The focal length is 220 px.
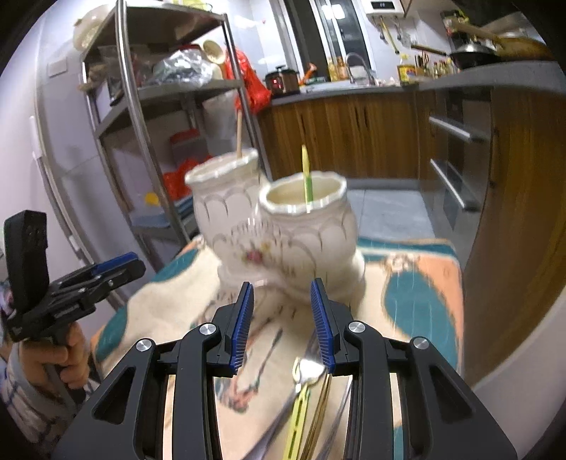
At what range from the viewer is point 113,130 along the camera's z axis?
579 millimetres

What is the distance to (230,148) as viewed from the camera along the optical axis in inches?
51.50

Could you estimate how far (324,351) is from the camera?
0.242 ft

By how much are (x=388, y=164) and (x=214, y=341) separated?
1630 millimetres

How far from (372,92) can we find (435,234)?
3.233 ft

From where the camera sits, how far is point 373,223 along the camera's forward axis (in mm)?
1207

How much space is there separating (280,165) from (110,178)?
134.4 cm

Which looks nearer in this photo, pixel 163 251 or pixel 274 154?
pixel 163 251

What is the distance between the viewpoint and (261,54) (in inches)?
60.39

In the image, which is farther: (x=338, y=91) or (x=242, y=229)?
(x=338, y=91)

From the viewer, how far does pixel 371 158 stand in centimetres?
142.1

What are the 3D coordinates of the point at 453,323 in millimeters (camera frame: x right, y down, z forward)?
(166, 88, 152)

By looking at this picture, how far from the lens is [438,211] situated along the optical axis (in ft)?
2.875

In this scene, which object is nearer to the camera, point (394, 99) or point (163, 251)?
point (163, 251)

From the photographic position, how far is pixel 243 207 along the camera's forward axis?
0.644 ft

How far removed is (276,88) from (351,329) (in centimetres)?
180.5

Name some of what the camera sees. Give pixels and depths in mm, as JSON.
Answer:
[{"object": "green-yellow utensil", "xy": [307, 177], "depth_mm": 214}, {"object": "spoon", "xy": [308, 372], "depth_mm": 160}]

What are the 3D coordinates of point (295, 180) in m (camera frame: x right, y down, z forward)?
(0.013, -0.055, 0.218)
